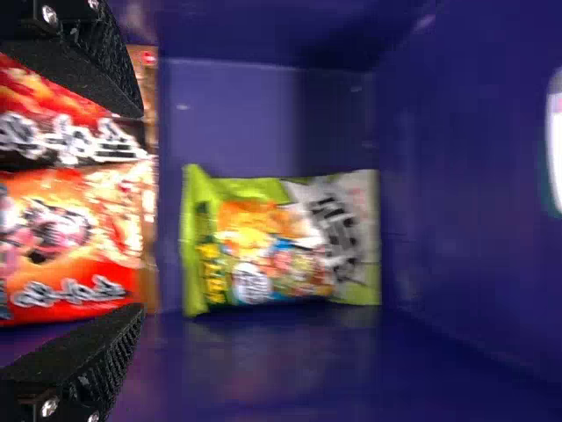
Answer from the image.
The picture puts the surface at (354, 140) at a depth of 45.5 centimeters.
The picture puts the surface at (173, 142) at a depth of 40.5 centimeters.
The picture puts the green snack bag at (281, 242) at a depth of 38.2 centimeters.
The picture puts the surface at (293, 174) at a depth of 43.8 centimeters.
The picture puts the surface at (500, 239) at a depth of 26.9 centimeters.
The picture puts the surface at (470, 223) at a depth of 29.9 centimeters.
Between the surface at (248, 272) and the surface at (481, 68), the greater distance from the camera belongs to the surface at (248, 272).
